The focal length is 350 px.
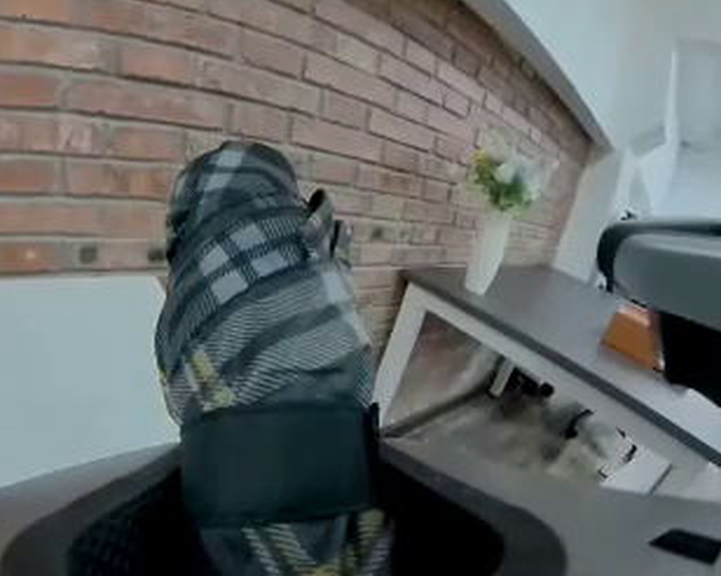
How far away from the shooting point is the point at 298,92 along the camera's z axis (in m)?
0.58

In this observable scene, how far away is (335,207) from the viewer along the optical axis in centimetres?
74.9

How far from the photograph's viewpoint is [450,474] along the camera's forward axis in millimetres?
91

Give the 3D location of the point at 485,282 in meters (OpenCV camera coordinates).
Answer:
(0.335, -0.014, 0.952)

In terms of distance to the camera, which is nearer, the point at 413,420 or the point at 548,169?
the point at 548,169

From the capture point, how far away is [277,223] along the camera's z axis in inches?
4.26

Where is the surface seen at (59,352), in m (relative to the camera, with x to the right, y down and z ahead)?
(-0.338, 0.079, 0.310)

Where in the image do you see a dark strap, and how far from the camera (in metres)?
(279, 462), 0.074 metres

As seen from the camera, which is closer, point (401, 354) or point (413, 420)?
point (401, 354)

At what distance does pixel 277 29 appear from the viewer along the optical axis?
0.51m

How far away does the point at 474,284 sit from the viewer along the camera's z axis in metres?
0.96

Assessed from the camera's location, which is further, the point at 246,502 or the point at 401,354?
the point at 401,354

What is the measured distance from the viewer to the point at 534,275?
58.42 inches

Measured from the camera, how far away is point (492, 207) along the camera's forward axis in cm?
89.2

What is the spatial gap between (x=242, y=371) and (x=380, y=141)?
76.9 centimetres

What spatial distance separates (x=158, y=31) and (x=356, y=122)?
42.2 cm

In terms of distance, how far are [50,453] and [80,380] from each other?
0.10 meters

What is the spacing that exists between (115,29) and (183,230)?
492 millimetres
